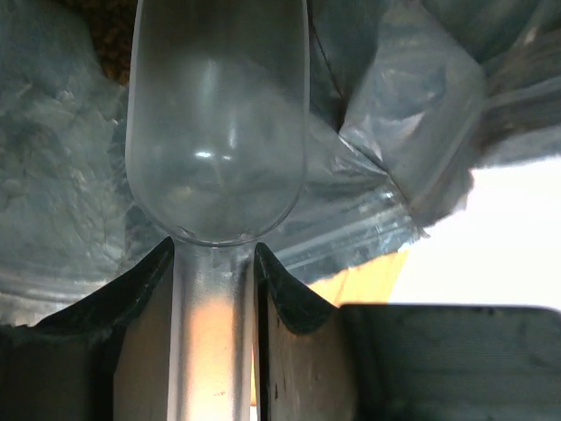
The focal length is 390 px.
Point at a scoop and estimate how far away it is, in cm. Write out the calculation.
Location: (219, 62)
Endpoints: (135, 197), (293, 205)
Apparent span = sqrt((293 - 135)^2 + (205 - 197)^2) = 158 px
Real span ≈ 5.5 cm
Depth = focal length * real span / apparent span = 390 * 5.5 / 158 = 13.6 cm
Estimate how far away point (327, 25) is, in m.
0.168
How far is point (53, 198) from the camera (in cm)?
15.0
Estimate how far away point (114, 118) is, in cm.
20.1
